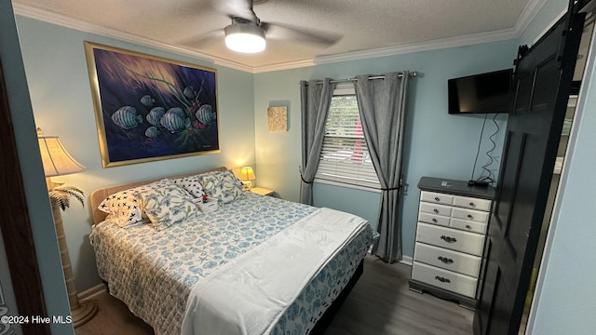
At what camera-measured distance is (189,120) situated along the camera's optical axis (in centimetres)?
292

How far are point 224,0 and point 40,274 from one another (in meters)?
1.75

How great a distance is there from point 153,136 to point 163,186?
586mm

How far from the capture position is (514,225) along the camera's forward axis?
1.13 metres

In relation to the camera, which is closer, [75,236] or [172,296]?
[172,296]

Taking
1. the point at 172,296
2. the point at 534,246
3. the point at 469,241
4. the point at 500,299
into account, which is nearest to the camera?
the point at 534,246

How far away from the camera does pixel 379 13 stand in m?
1.80

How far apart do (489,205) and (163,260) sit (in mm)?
2567

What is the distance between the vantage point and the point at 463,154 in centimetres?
244

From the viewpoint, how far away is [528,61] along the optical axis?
4.18ft

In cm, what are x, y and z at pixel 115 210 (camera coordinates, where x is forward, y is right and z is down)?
(216, -166, 39)

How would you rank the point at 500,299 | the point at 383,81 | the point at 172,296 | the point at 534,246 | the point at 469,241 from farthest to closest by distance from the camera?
the point at 383,81, the point at 469,241, the point at 172,296, the point at 500,299, the point at 534,246

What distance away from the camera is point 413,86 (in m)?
2.60

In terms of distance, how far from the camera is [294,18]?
6.16 ft

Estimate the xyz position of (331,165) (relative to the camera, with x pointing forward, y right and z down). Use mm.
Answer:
(3311, 473, -32)

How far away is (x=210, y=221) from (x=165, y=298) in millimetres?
836

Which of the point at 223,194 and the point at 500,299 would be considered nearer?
the point at 500,299

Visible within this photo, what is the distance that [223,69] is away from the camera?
130 inches

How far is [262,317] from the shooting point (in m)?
1.20

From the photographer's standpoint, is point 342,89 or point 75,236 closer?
point 75,236

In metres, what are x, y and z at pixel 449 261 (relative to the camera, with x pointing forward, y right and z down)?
(2.19, 1.40, 0.87)

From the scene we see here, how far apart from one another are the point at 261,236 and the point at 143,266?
851 millimetres

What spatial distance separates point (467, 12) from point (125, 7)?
8.35 feet
